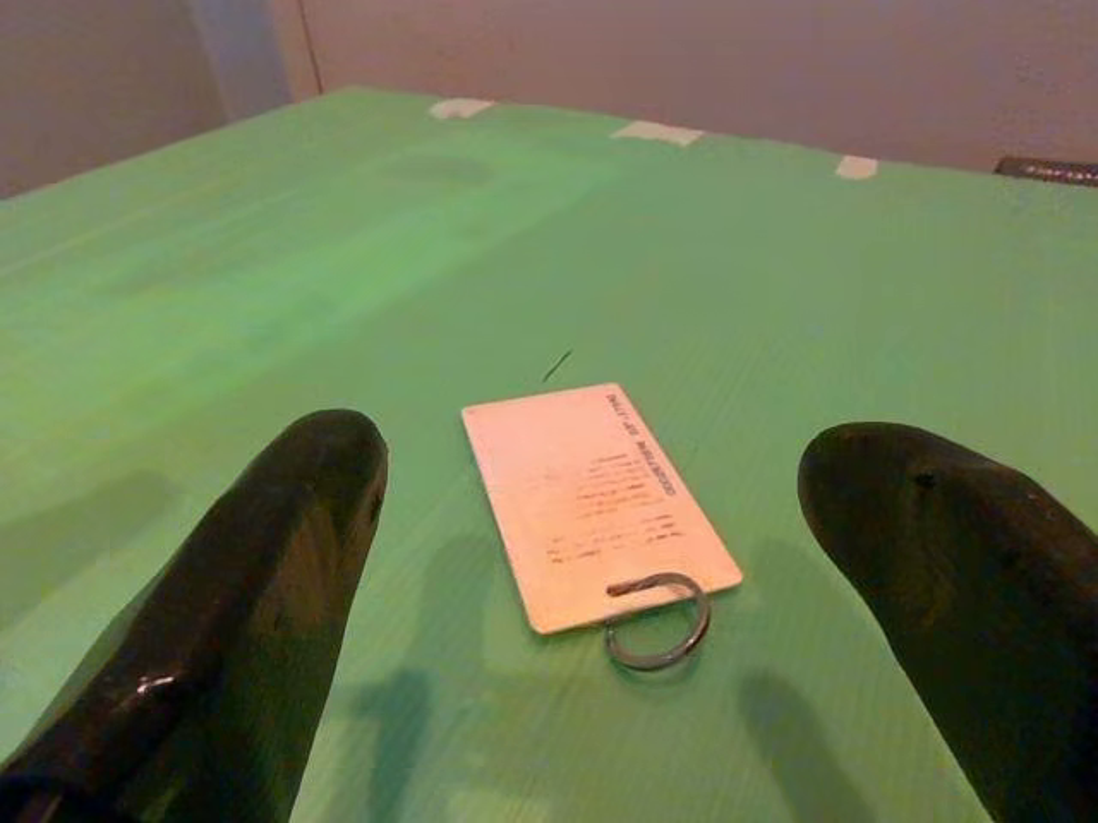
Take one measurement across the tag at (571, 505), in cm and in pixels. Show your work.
True size: about 5.3 cm
Opposite edges: (499, 529), (676, 472)
Size in the image = sqrt((676 - 499)^2 + (529 - 472)^2) = 186 px
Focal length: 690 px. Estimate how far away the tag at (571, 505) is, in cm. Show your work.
Distance from the camera = focal length * true size / size in the image = 690 * 5.3 / 186 = 19.7 cm
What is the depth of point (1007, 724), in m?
0.067
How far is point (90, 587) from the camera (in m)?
0.176
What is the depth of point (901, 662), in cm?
8.5
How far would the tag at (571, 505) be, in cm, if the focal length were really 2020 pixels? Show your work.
Distance from the camera = focal length * true size / size in the image = 2020 * 5.3 / 186 = 57.6 cm
